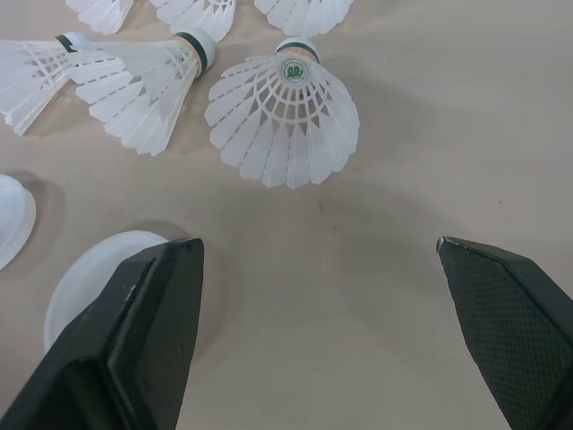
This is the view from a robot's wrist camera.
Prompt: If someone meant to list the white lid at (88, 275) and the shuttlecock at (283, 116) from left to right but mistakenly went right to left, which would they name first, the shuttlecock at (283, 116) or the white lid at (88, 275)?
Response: the shuttlecock

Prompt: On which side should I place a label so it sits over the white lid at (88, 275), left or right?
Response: left

